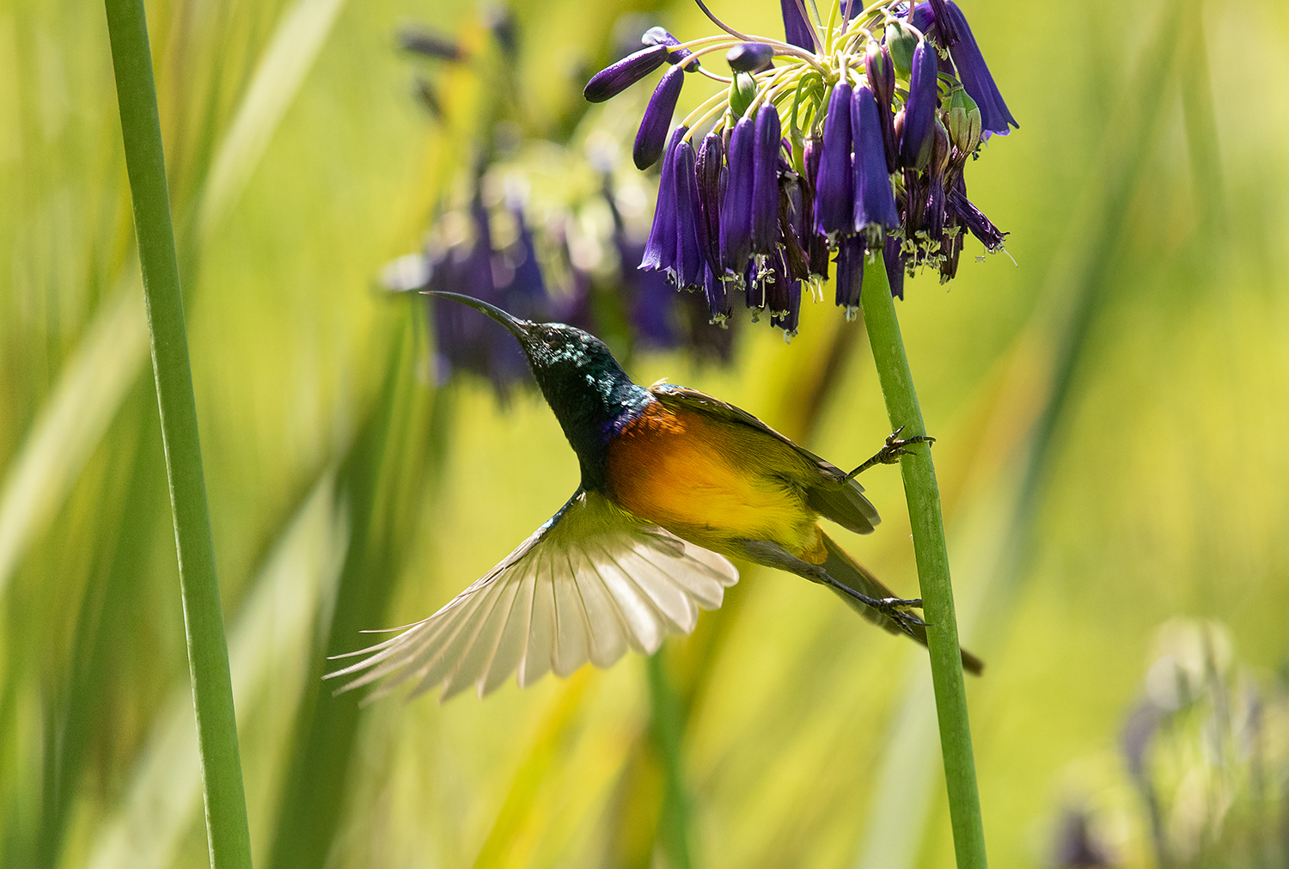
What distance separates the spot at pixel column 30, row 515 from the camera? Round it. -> 0.31 m or so.
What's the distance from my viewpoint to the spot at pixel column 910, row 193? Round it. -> 0.26 m from the camera.
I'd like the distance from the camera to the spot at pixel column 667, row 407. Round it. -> The camera is 0.32 m from the spot at pixel column 667, row 407.
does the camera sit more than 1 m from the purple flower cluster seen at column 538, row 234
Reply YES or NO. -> NO
